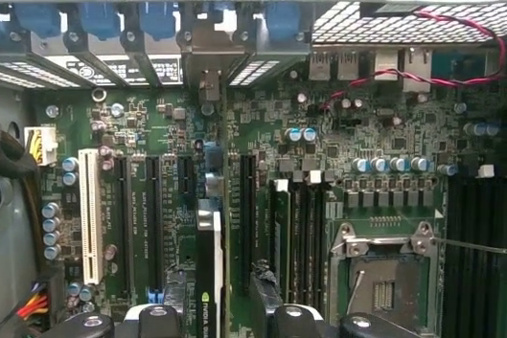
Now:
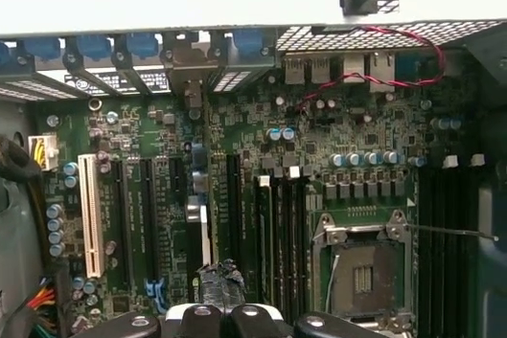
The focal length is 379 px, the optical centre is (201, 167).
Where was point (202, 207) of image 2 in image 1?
[215, 212]
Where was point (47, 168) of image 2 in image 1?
[44, 162]
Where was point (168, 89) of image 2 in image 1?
[179, 81]
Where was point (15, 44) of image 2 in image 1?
[8, 17]
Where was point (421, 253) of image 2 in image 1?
[447, 269]
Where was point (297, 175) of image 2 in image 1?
[318, 180]
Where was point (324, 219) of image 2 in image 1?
[344, 229]
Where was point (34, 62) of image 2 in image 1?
[30, 40]
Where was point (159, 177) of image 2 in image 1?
[166, 177]
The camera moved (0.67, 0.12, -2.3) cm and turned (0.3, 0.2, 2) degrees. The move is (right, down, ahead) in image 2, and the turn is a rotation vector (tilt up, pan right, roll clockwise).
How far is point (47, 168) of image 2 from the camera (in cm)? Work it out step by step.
In image 1: (44, 162)
Lens distortion: small
Without the rotation = (44, 162) rotated by (-0.3, -0.2, -2) degrees = (42, 169)
Parallax in x = 42 - 47 = -5 px, too small to triangulate
Estimated depth ≈ 24.5 cm
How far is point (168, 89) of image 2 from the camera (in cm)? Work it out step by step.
In image 1: (179, 81)
Lens distortion: small
Without the rotation = (179, 81) rotated by (-0.3, -0.2, -2) degrees = (175, 84)
Parallax in x = 175 - 168 = 7 px, too small to triangulate
Estimated depth ≈ 26.0 cm
